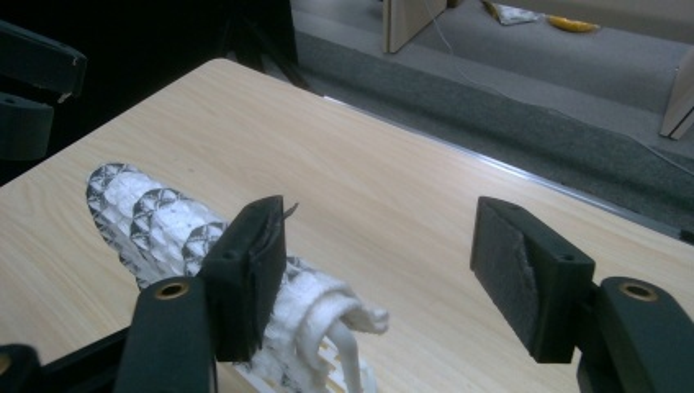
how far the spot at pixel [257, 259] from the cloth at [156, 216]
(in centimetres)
10.3 cm
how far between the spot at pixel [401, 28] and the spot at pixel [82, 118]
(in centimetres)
133.5 cm
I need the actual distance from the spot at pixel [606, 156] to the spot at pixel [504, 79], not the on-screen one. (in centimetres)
52.4 cm
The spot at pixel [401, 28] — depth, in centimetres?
166.5 cm
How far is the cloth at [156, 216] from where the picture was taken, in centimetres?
15.2 cm
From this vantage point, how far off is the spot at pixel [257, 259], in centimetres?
7.2 cm
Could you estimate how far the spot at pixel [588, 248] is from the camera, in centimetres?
34.5 cm
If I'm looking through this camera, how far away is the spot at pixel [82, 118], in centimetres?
107.9 cm
